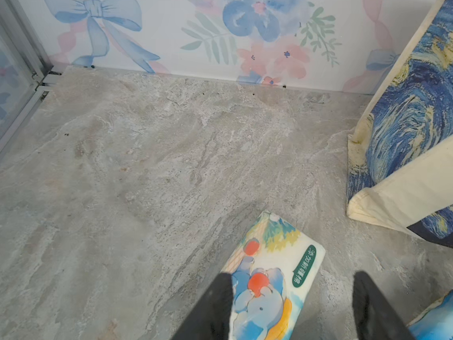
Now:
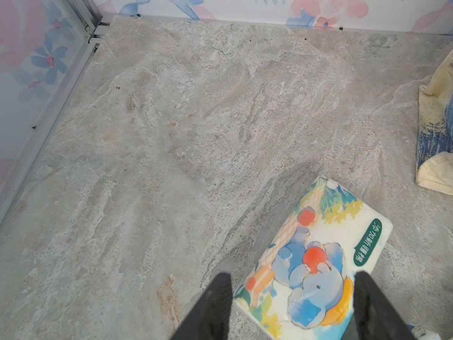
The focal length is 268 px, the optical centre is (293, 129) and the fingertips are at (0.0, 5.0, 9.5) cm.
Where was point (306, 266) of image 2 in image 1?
[250, 291]
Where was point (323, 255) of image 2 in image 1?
[265, 280]
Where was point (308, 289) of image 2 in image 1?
[252, 311]
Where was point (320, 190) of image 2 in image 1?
[263, 223]
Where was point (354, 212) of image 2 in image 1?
[293, 240]
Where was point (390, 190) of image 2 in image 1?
[326, 223]
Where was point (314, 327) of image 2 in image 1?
out of view
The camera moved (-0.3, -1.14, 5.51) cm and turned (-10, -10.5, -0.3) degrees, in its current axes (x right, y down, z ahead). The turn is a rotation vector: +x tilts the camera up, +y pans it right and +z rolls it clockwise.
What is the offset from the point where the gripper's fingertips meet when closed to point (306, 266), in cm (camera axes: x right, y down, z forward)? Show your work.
Same point in image 1: (250, 291)
Lens distortion: small
Corrected for the turn = (250, 291) rotated by (10, 10.5, 0.3) degrees = (300, 231)
Parallax in y = 231 - 266 = -35 px
Pixels from centre = 231 - 129 = 102 px
Depth = (focal length × move down - pixels from centre × move ahead) / parallax = (268 × (-1.14) - 102 × 5.51) / (-35) = (-305.52 - 562.02) / (-35) = -867.54 / (-35) = 24.8 cm
Right of the camera ≈ 1.2 cm
Down from the camera ≈ 11.8 cm
From the fingertips = (right, down, depth) - fingertips = (1.2, 11.8, 24.8) - (0.0, 5.0, 9.5) = (1.2, 6.8, 15.3) cm
Between the fingers? no
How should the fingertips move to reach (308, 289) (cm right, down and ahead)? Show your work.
Same point in image 1: (252, 311)
Lens distortion: small
Corrected for the turn = (252, 311) rotated by (10, 10.5, 0.3) degrees = (302, 248)
Parallax in y = 248 - 289 = -41 px
Pixels from centre = 248 - 129 = 119 px
Depth = (focal length × move down - pixels from centre × move ahead) / parallax = (268 × (-1.14) - 119 × 5.51) / (-41) = (-305.52 - 655.69) / (-41) = -961.21 / (-41) = 23.4 cm
Right of the camera ≈ 1.3 cm
Down from the camera ≈ 13.0 cm
From the fingertips = (right, down, depth) - fingertips = (1.3, 13.0, 23.4) - (0.0, 5.0, 9.5) = (1.3, 8.0, 13.9) cm
Between the fingers? no
